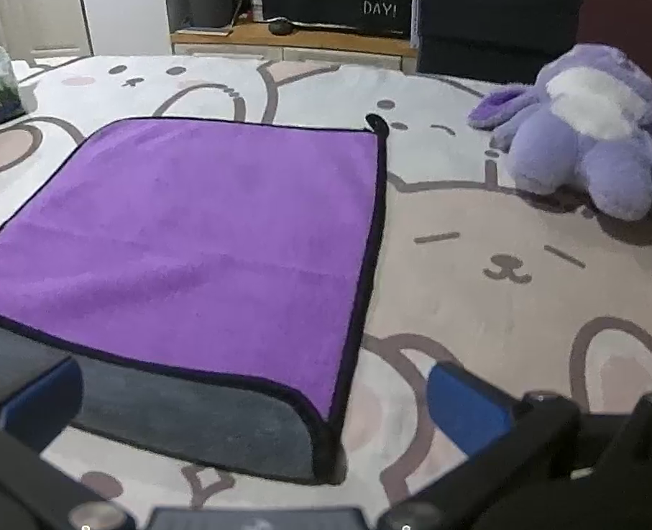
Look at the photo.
From this vantage point, how far off is the spot at pixel x=142, y=282? Use a full sentence.
Answer: The distance from the camera to the spot at pixel x=142, y=282 is 34.4 cm.
How far back from the lens is the purple plush toy located at x=609, y=126? Use a full sentence.
Answer: In this image, the depth of the purple plush toy located at x=609, y=126 is roughly 39.8 cm.
Of the spot at pixel x=277, y=28 and the spot at pixel x=339, y=262, which sits deeper in the scene? Use a full sentence.
Answer: Comparing the spot at pixel x=277, y=28 with the spot at pixel x=339, y=262, the object at greater depth is the spot at pixel x=277, y=28.
